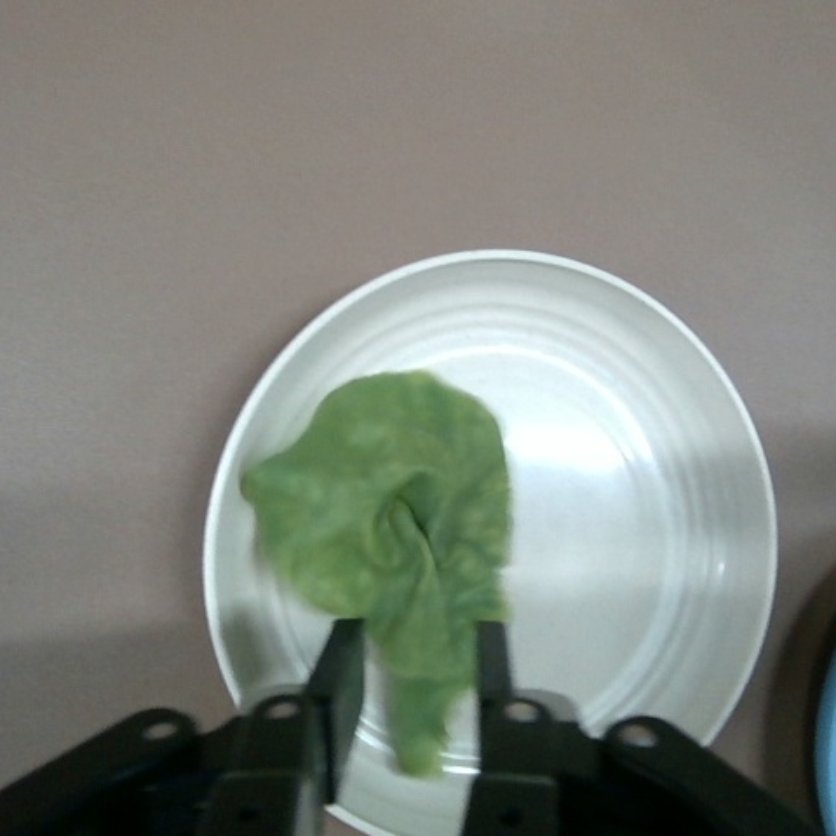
Give the lateral move that would center the gripper on the beige plate at [667, 507]. Give it in cm.
Answer: right 8.8
The leaf at [396, 532]: nearer than 2.9 cm to the end effector's fingertips? Answer yes or no.
Answer: no
What is the depth gap between the gripper fingertips and the beige plate at [667, 507], along the approach direction only in cm? Number only.
Answer: 9.2
